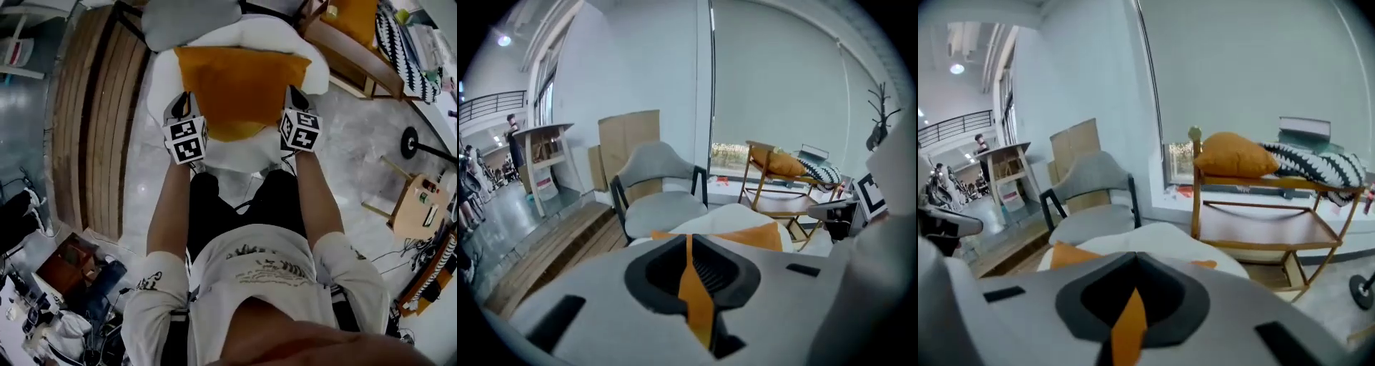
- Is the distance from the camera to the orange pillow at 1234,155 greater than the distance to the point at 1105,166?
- No.
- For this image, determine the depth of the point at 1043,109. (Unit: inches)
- 38.5 in.
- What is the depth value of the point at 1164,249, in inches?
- 14.4 in.
